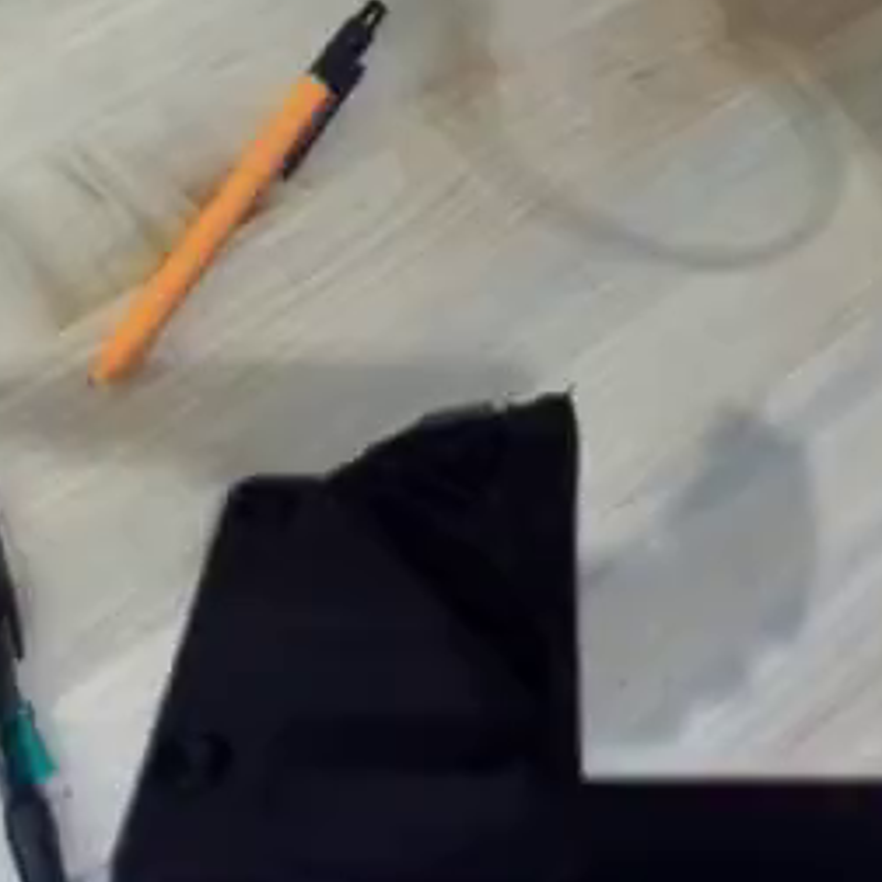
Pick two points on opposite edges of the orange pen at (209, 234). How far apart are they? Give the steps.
Real size ~ 14.7 cm
Endpoints: (96, 379), (388, 8)
Size in the image = sqrt((388 - 96)**2 + (379 - 8)**2) = 472 px
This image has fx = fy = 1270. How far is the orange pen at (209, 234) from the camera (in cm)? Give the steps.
Depth = focal length * real size / size in the image = 1270 * 14.7 / 472 = 39.6 cm
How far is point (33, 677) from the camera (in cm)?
36.7
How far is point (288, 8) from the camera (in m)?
0.407
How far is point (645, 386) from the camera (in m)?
0.425
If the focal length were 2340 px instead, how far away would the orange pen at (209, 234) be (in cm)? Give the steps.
Depth = focal length * real size / size in the image = 2340 * 14.7 / 472 = 72.9 cm
